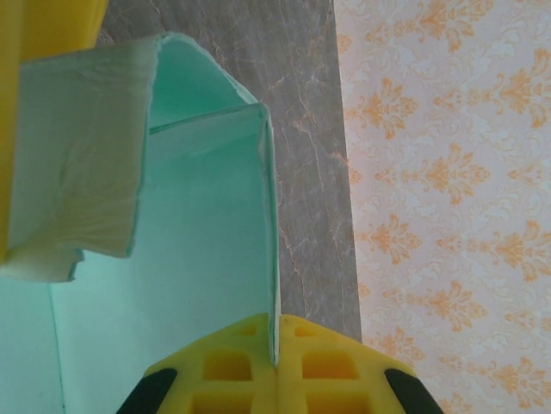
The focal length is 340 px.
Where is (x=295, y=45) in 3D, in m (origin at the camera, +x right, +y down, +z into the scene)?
(0.014, -0.129, 0.272)

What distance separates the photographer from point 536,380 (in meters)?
0.330

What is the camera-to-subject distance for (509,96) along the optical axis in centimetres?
28.2

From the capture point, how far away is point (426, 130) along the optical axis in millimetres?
327

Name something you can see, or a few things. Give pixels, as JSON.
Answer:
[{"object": "paper box", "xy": [190, 285]}]

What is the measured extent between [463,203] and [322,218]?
0.140m

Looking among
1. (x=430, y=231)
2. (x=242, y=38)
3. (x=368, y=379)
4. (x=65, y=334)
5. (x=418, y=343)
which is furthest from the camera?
(x=418, y=343)

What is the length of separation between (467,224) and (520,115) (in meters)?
0.108

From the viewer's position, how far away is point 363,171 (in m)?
0.375

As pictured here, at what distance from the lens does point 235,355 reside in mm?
71

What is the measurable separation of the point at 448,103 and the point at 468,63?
0.036 m

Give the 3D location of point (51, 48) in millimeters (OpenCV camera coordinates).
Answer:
(-58, -40, 85)

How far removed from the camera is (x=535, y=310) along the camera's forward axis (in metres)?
0.314

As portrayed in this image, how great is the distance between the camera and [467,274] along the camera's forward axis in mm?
341

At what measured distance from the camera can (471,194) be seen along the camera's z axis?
1.049ft

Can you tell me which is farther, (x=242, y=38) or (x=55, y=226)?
(x=242, y=38)

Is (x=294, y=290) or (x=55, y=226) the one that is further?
(x=294, y=290)

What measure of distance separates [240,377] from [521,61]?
1.069 ft
